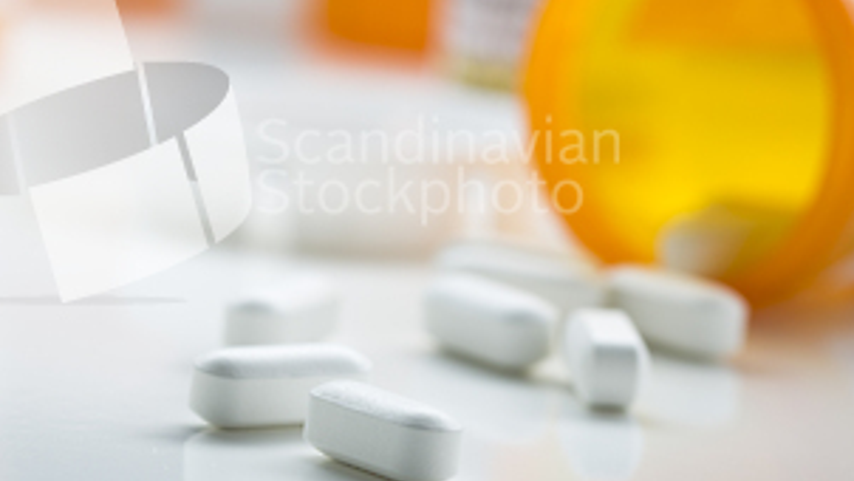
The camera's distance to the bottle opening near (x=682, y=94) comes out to 32.0 cm.
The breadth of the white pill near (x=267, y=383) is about 0.7 cm.
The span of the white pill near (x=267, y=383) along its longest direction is 1.5 cm.
